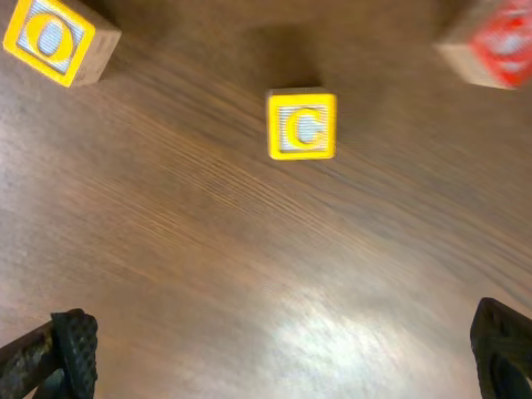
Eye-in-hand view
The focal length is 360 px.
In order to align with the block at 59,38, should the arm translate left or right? left
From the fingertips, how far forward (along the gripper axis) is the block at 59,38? 3.7 inches
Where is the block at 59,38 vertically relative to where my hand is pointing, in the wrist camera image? 2.7 inches up
